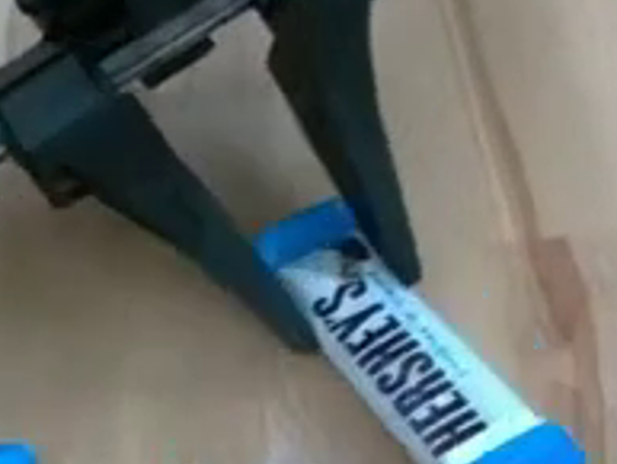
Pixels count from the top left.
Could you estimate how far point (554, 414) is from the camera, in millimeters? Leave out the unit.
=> 237
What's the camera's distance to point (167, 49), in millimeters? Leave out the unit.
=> 245
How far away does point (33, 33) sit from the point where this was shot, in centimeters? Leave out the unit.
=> 33.7
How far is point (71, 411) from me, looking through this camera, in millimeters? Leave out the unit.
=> 249
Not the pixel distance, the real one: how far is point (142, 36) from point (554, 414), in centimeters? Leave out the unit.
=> 12.6
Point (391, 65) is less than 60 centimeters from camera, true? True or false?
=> true
